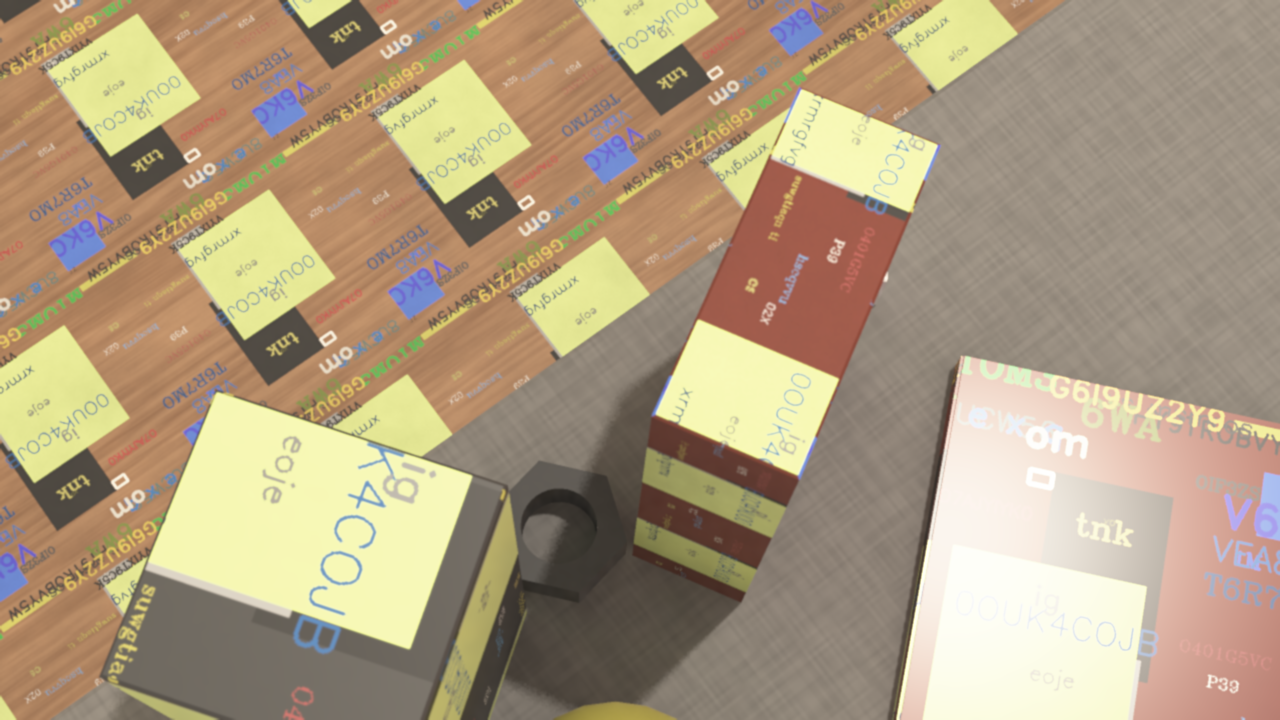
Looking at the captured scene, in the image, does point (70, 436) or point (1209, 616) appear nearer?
point (1209, 616)

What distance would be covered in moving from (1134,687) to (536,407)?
212 mm

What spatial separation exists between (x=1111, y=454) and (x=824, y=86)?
847 millimetres

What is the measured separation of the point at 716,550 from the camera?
0.584 m

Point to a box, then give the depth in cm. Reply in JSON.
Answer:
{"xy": [774, 340], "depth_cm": 48.2}

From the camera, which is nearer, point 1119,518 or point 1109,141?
point 1119,518

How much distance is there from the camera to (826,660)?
0.637 m

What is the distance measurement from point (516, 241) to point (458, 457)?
2.549 ft

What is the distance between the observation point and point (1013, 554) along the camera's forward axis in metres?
0.637

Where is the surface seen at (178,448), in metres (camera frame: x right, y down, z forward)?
(-0.319, 0.061, 1.369)

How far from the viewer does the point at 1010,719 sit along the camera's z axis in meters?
0.622

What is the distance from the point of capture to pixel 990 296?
2.212 feet

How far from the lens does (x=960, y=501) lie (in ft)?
2.104

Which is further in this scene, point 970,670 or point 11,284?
point 11,284

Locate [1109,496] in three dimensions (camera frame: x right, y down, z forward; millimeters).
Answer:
(152, 44, 643)

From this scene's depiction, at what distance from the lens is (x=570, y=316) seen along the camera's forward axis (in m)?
1.405

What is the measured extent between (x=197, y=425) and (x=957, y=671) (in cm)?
85.4

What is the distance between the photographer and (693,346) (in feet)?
1.579
